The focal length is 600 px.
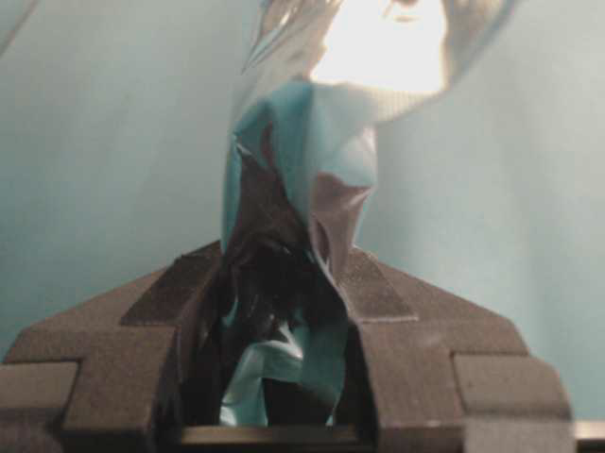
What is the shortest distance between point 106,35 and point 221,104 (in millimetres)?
58

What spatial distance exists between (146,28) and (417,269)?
14.3 cm

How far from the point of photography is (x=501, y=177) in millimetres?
213

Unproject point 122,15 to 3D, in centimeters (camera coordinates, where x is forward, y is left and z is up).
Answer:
(24.2, 6.8, 8.4)

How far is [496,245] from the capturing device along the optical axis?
192mm

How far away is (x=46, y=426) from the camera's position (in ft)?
0.246

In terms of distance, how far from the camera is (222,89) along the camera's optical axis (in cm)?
22.1

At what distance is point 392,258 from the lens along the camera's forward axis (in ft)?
0.603

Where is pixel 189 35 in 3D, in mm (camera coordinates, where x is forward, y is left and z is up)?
(239, 41, 75)

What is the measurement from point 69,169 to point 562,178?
0.169 metres

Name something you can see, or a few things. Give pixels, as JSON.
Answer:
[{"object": "foil", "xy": [302, 179]}]

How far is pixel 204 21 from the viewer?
0.247m

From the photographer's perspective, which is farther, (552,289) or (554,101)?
(554,101)

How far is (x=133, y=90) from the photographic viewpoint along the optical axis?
214 millimetres

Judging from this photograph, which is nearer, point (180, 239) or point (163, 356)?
point (163, 356)

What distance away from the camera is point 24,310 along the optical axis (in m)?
0.154

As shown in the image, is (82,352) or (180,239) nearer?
(82,352)
